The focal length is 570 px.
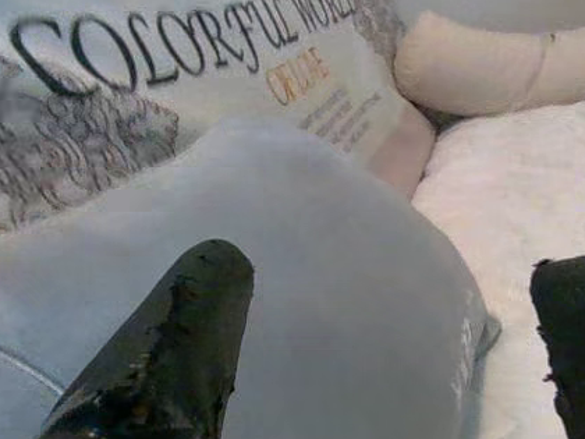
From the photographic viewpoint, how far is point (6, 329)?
0.169 m

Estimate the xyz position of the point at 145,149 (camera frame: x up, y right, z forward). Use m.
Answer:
(0.047, -0.098, 0.397)

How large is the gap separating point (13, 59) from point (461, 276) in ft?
0.951

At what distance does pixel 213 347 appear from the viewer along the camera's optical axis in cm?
8.0

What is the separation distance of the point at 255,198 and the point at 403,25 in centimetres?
100.5

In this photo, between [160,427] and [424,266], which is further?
[424,266]

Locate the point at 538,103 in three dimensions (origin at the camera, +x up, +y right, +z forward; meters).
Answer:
(0.205, 0.436, 0.974)

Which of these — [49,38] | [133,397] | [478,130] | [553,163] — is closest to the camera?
[133,397]

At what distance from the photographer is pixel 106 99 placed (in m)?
0.382

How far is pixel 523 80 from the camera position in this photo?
0.974m

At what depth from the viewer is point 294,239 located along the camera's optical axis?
10.46 inches

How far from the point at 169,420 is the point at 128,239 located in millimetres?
159

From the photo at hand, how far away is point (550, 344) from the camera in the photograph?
9.2 cm

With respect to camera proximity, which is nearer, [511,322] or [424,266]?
[424,266]

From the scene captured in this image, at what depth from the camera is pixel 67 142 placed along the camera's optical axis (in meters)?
0.344

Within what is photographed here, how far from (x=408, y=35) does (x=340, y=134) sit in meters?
0.439

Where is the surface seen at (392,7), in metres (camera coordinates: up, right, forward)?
(0.433, 0.205, 1.157)

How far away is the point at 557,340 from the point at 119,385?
6.7 cm

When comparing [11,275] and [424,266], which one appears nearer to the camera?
[11,275]

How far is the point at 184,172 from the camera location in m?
0.264

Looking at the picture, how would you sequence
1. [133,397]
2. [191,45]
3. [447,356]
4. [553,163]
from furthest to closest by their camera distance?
[553,163], [191,45], [447,356], [133,397]

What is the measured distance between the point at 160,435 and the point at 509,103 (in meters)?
1.043

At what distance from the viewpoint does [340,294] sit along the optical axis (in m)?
0.259
